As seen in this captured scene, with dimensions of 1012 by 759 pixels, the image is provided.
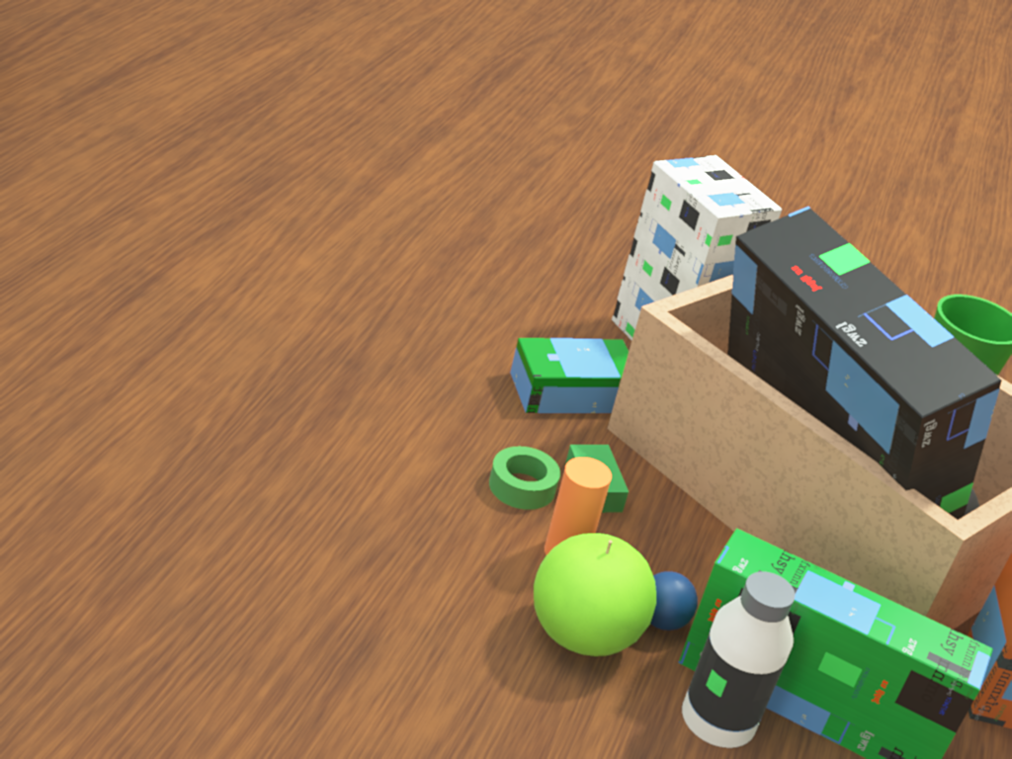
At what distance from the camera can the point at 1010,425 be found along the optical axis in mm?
1058

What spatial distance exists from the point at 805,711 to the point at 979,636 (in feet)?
0.49

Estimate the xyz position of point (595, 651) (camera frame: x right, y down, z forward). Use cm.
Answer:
(5.8, 17.6, 88.9)

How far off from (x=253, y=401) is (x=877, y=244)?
2.439 ft

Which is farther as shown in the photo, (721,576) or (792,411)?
(792,411)

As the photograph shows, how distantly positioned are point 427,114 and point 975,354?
0.68 metres

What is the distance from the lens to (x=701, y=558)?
1.02m

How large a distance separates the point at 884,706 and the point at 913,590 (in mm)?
105

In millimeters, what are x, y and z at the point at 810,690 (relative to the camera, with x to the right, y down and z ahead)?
(195, 199, 882)

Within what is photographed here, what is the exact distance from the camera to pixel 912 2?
86.65 inches

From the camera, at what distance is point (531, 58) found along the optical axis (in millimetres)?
1731

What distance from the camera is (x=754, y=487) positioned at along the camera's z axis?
1.02 m

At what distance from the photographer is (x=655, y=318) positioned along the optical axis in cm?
105.0

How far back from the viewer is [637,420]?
3.597 feet

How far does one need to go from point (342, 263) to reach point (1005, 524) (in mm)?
621

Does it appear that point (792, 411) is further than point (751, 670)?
Yes

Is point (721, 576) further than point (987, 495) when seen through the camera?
No

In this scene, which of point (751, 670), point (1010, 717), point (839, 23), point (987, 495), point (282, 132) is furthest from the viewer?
point (839, 23)

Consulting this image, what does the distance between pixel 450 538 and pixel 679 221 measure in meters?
0.35

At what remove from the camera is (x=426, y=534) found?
985 mm

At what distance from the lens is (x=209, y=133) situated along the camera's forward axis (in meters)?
1.42

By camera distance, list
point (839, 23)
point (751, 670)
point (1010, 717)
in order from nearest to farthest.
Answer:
point (751, 670) < point (1010, 717) < point (839, 23)

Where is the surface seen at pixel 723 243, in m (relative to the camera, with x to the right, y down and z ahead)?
(0.179, -0.112, 1.129)
